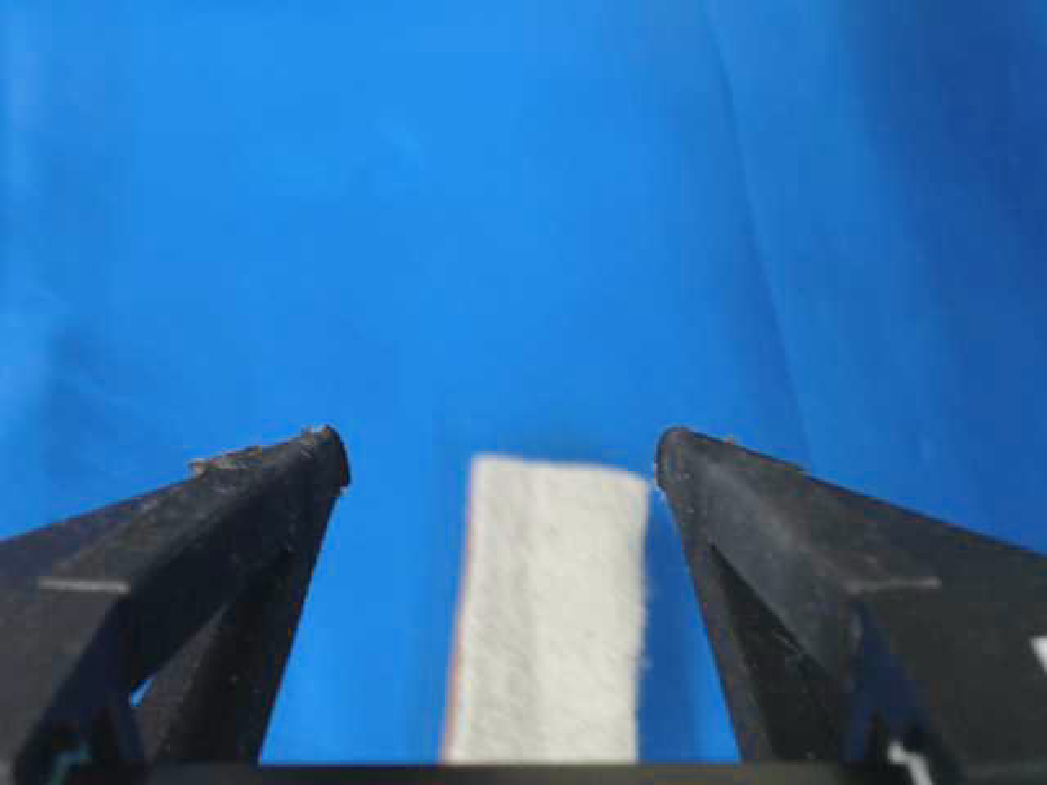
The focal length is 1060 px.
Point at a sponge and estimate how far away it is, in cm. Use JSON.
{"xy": [548, 607], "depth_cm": 32.1}
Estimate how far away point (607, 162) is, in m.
0.427
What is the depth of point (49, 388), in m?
0.369
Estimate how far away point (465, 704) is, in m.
0.305
